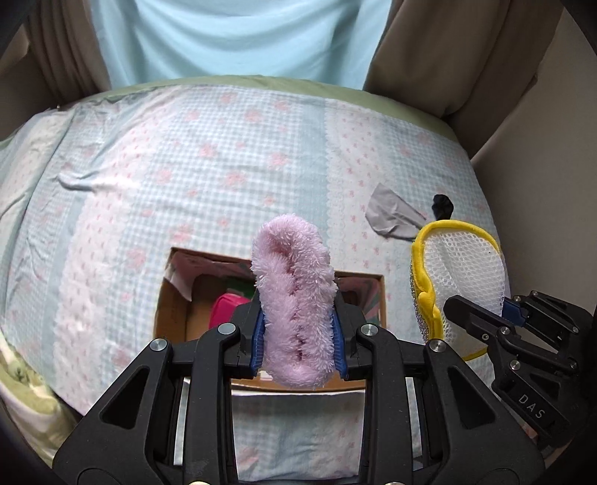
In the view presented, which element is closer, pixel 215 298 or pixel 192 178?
pixel 215 298

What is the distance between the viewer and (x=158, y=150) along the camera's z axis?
473 mm

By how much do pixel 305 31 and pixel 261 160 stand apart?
2.091 feet

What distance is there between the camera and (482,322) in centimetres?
9.6

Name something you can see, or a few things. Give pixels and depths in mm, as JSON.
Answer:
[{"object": "fluffy pale pink cloth", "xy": [295, 291], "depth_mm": 92}, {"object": "blue-and-pink patchwork cover", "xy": [209, 157], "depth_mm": 480}, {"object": "open brown cardboard box", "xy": [175, 310], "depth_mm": 298}]

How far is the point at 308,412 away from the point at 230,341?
0.351m

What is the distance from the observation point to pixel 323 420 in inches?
11.44

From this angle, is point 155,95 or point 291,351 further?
point 155,95

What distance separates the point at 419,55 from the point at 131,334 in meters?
1.045

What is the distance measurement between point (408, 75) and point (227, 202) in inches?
28.19

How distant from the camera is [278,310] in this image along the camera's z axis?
0.287ft

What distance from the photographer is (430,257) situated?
0.131 metres

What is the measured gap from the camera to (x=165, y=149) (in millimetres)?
477

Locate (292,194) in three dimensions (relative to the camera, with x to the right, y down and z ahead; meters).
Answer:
(-0.014, -0.069, 0.468)

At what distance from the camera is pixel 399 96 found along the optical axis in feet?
2.277

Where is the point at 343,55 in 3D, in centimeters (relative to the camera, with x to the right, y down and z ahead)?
(17.8, -70.7, 73.4)

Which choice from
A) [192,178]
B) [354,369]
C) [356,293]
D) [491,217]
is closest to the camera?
[354,369]

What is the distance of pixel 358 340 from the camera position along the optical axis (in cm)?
7.5
